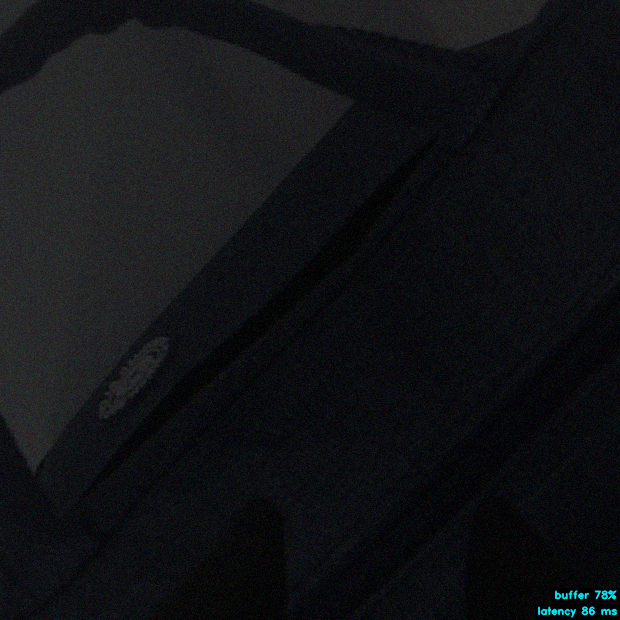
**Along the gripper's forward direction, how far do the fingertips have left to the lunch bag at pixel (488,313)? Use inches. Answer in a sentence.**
The forward offset of the lunch bag at pixel (488,313) from the gripper's fingertips along the gripper's pointing direction is 2.0 in.

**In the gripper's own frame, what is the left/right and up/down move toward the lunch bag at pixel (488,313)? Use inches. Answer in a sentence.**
The horizontal and vertical correction to target the lunch bag at pixel (488,313) is 0.9 in to the right and 1.0 in up.

